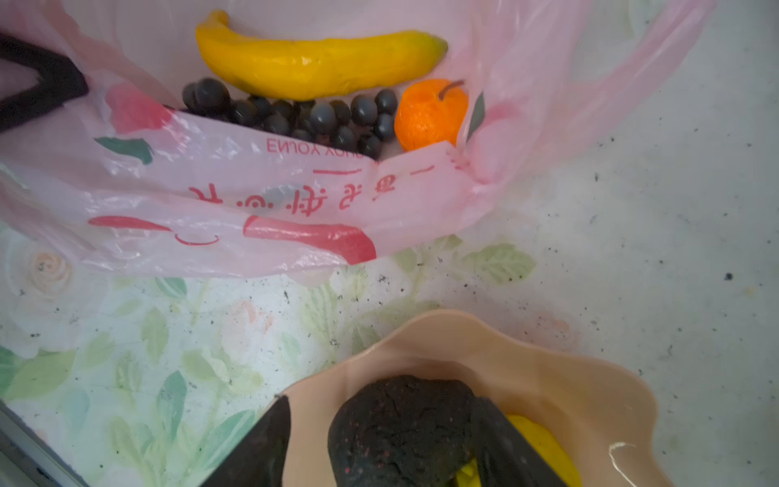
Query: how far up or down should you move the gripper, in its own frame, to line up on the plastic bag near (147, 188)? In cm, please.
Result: Up: 5 cm.
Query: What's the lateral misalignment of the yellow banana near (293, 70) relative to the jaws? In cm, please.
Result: Left: 6 cm.
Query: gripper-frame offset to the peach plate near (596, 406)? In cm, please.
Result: Right: 11 cm, down: 4 cm, forward: 3 cm.
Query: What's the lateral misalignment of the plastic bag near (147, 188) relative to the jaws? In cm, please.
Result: Left: 12 cm.
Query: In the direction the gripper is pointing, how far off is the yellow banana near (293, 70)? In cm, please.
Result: About 15 cm.
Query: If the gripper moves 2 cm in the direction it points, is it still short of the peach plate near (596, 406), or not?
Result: Yes.
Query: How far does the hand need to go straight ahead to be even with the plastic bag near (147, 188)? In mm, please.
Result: About 78 mm.
